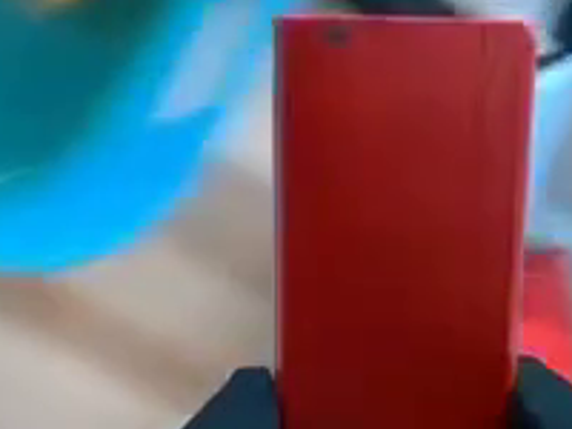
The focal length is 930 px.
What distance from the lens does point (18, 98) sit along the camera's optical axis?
25.1 cm

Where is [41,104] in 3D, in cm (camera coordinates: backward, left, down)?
(-25.3, 6.6, -3.0)

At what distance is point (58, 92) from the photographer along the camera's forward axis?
25.5cm

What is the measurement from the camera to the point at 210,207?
28.9cm

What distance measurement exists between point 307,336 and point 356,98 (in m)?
0.023

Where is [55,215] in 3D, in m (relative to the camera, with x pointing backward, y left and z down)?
(-0.198, 0.049, 0.000)

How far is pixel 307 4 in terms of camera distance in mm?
302

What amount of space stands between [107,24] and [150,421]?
0.116m

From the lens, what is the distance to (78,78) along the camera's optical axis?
25.7cm

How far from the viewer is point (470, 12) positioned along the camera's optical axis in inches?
12.55

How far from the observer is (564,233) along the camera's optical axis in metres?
0.358

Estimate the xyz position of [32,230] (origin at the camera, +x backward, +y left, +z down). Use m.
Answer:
(-0.188, 0.051, 0.003)

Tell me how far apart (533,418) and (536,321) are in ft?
0.803

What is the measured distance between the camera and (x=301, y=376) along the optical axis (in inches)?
3.57

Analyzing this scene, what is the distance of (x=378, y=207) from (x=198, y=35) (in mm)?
146

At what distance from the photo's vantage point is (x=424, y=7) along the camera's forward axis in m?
0.308
